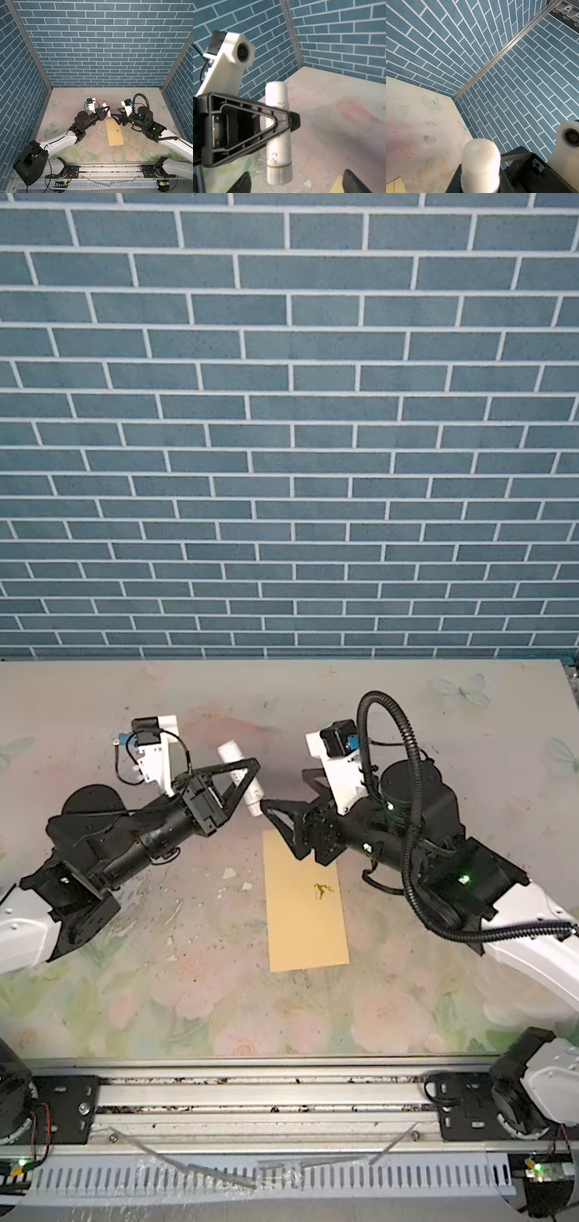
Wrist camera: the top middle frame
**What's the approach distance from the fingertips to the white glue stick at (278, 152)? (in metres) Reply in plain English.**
The along-axis distance from the fingertips to the white glue stick at (278, 152) works out to 0.024m.

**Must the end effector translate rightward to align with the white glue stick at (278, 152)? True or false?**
false

